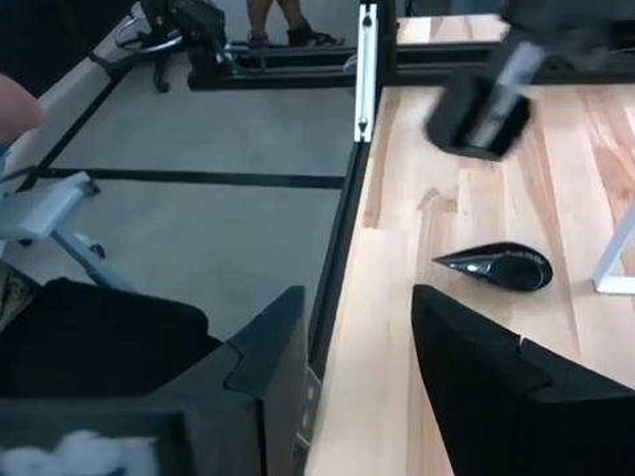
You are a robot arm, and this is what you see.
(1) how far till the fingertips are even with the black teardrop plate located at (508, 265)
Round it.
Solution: 9 in more.
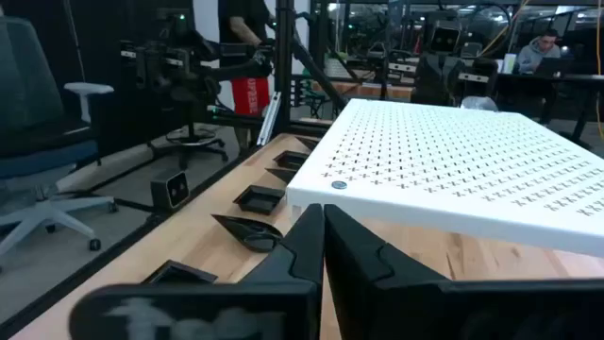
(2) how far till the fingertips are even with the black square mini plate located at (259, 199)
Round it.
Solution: 13 in more.
